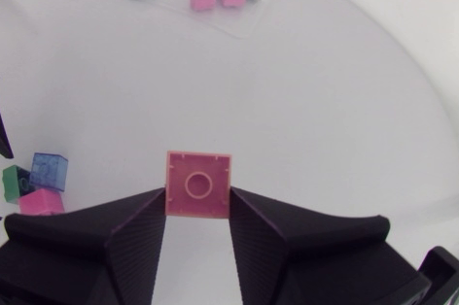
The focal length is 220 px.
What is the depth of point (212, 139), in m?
0.209
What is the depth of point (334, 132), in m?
0.228
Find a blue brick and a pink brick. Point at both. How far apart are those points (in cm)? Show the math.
Blue brick: pixel (50, 164), depth ~ 16.5 cm
Pink brick: pixel (196, 170), depth ~ 10.0 cm
Offset across the image ~ 13.4 cm
Depth offset = 16.5 - 10.0 = 6.5 cm
Straight-line distance = sqrt(offset across the image**2 + depth offset**2) = sqrt(13.4**2 + 6.5**2) = 14.9 cm
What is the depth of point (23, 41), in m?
0.240
